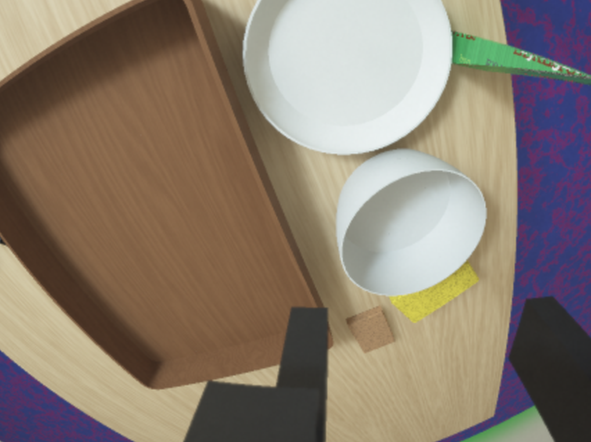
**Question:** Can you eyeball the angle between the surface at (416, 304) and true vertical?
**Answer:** Roughly 90 degrees.

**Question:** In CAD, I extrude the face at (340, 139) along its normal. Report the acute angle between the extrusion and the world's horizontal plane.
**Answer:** Roughly 50 degrees.

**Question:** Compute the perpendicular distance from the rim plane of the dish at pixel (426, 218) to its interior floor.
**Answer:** Roughly 0.06 meters.

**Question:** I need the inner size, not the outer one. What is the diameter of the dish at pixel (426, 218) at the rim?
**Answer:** Roughly 0.14 meters.

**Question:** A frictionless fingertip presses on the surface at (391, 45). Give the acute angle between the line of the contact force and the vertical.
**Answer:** Roughly 0 degrees.

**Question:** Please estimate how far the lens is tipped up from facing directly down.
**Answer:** Roughly 36 degrees.

